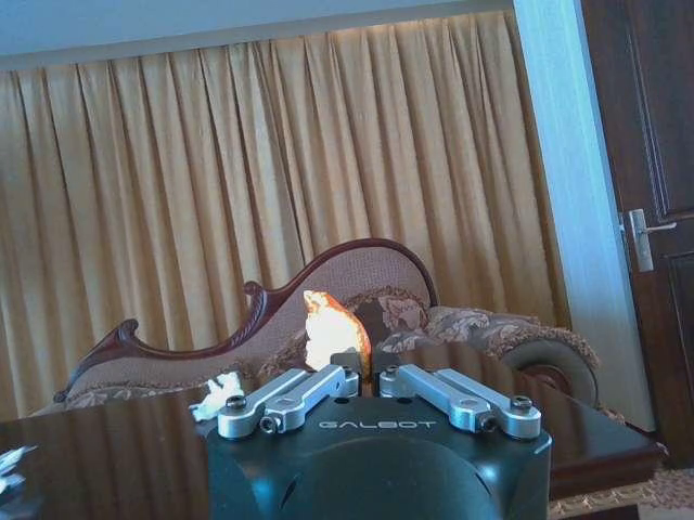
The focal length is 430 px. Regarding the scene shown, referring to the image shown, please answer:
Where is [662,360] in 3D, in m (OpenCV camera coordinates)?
(1.228, 0.377, 1.613)

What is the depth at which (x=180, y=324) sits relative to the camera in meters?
2.419

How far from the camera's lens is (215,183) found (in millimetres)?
2410

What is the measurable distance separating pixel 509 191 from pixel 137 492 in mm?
2607

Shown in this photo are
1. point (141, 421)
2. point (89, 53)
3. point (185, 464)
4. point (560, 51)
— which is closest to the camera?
point (185, 464)

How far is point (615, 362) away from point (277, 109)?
7.082 feet

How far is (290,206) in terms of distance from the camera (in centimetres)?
245.0

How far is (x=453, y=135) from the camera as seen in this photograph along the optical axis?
2.562 m

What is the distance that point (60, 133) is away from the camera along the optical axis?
2.359 meters

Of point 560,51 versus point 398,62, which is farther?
point 398,62

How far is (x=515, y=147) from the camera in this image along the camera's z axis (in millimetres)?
2575

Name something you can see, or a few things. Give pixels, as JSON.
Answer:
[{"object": "yellowish scrap", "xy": [333, 332]}]

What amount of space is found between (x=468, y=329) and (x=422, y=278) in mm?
662

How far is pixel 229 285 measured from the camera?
7.915 ft

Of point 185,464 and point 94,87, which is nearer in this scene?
point 185,464

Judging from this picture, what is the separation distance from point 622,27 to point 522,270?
1.356m

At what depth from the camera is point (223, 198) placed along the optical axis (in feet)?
8.004

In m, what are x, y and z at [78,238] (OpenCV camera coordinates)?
(-1.480, -0.132, 2.361)
